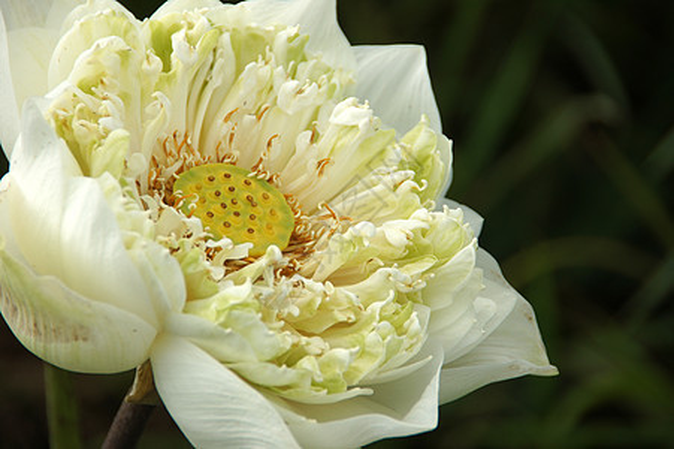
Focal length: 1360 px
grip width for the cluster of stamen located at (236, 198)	1.9 in
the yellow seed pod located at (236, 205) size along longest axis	1.2 in
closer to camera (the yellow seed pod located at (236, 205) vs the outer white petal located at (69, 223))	the outer white petal
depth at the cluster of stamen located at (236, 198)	13.3 in
